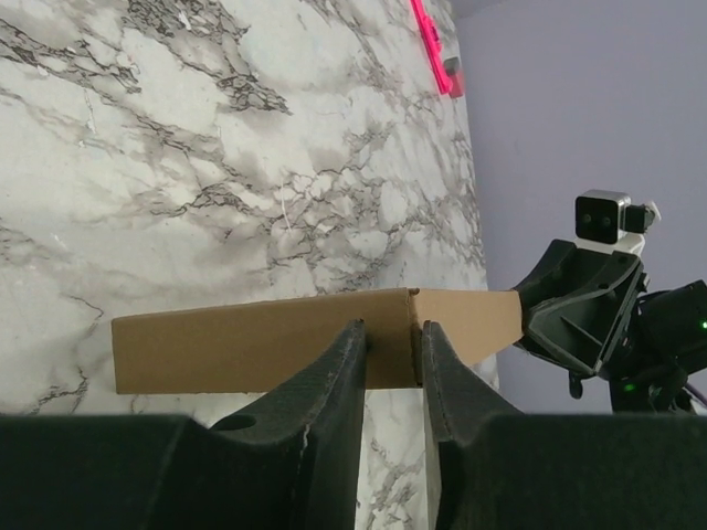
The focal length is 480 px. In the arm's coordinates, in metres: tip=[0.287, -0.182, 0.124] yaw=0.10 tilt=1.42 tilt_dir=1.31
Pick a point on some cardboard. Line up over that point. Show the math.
Cardboard: pixel (230, 348)
Where the gripper would land: (267, 341)
Gap right in the picture ≈ 0.001 m
Gap up in the picture ≈ -0.001 m
Picture right, in the arm's axes = (cos(yaw), sin(yaw)) = (cos(0.10), sin(0.10)) = (0.995, 0.100)
Picture up, in the arm's axes = (-sin(yaw), cos(yaw)) = (-0.100, 0.995)
Move = gap right × picture right + gap up × picture up = 0.001 × (0.995, 0.100) + (-0.001) × (-0.100, 0.995) = (0.001, -0.001) m
Goal = tip + move = (0.287, -0.182) + (0.001, -0.001) = (0.288, -0.183) m
Distance to move = √(0.001² + (-0.001)²) = 0.001 m
Lined up already (within 0.02 m)? 0.001 < 0.02, so yes
